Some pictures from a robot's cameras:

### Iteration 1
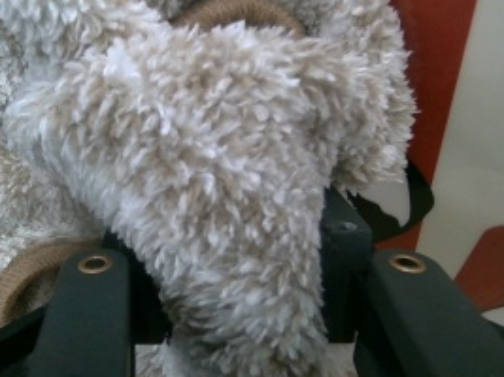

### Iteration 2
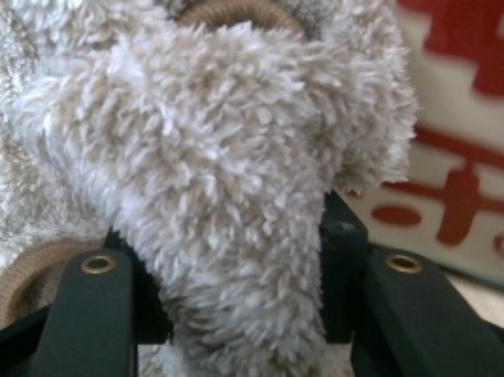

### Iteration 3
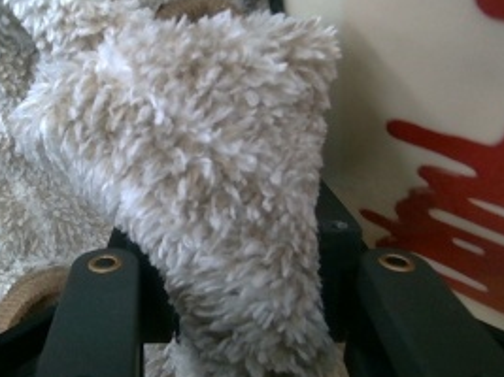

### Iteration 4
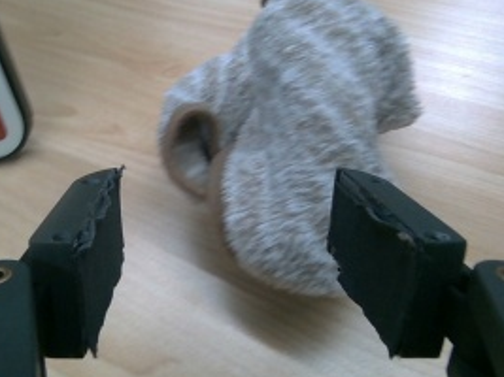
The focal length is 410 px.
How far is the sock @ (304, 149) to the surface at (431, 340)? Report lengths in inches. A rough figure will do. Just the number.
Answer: 3
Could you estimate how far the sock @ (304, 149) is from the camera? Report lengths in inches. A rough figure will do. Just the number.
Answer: 6
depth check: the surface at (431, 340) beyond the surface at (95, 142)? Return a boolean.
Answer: false
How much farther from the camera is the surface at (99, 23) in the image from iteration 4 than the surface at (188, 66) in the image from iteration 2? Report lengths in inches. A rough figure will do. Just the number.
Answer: 9
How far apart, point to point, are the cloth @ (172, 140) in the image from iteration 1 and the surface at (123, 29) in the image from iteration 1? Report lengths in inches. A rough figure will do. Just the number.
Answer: 1
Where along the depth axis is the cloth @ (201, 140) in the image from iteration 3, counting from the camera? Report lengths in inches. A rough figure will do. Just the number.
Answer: 3
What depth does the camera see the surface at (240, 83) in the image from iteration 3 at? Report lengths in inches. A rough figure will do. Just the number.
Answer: 3
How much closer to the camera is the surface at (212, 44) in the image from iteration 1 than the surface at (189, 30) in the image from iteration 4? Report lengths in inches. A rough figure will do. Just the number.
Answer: 9
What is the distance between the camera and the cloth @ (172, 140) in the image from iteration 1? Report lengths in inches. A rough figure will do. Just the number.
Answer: 3
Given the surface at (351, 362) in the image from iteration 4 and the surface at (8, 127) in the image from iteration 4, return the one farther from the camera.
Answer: surface at (8, 127) in the image from iteration 4
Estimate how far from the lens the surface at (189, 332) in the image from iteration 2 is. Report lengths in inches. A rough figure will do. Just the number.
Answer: 3
